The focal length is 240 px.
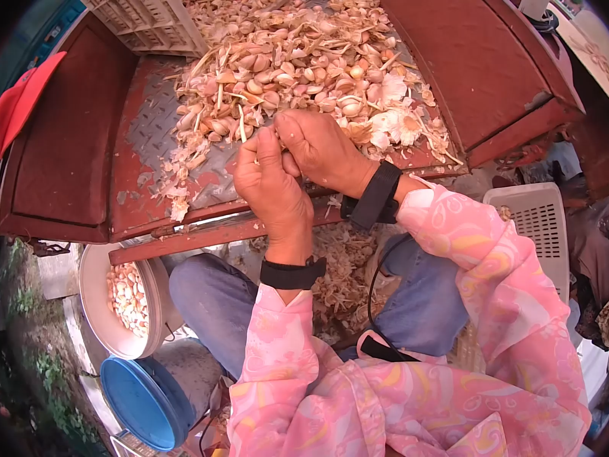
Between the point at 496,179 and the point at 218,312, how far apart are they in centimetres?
103.2

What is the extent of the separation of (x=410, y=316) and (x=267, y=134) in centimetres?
31.4

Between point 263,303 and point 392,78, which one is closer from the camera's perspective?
point 263,303

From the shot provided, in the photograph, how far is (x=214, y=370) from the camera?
61.8 cm

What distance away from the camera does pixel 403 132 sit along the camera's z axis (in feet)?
0.939

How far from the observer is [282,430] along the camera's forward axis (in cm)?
16.9

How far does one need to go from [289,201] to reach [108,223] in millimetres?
365

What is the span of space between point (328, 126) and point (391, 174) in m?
0.074

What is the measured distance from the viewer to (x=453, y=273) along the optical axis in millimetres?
255

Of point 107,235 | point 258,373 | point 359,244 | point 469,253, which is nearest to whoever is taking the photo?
point 469,253

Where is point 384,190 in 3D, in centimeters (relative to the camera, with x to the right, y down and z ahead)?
(7.3, -3.4, 20.3)

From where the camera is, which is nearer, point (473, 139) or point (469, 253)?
point (469, 253)

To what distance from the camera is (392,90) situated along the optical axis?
0.296m

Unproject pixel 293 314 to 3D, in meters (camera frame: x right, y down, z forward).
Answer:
(-0.011, 0.089, 0.232)

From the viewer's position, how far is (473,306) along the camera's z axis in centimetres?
22.6

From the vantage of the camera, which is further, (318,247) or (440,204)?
(318,247)

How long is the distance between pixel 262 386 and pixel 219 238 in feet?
0.662

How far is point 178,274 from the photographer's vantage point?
32.2 cm

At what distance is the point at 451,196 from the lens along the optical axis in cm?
19.6

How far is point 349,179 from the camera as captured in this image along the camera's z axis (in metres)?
0.213

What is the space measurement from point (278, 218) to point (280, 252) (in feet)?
0.114

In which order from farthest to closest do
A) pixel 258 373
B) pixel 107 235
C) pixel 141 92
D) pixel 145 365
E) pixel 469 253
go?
pixel 145 365
pixel 141 92
pixel 107 235
pixel 258 373
pixel 469 253

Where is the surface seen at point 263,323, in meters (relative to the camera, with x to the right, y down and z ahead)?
(-0.043, 0.100, 0.231)
